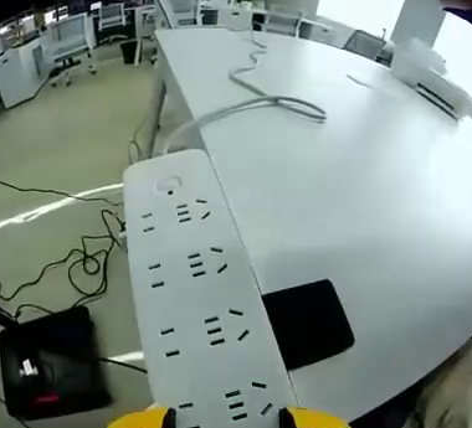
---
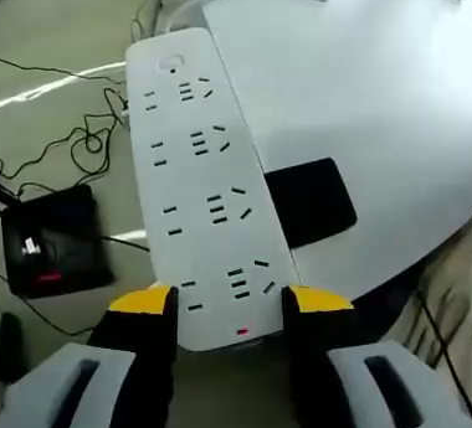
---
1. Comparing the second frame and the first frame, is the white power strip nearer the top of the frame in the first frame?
no
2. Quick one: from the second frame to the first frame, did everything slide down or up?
down
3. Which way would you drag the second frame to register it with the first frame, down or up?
down
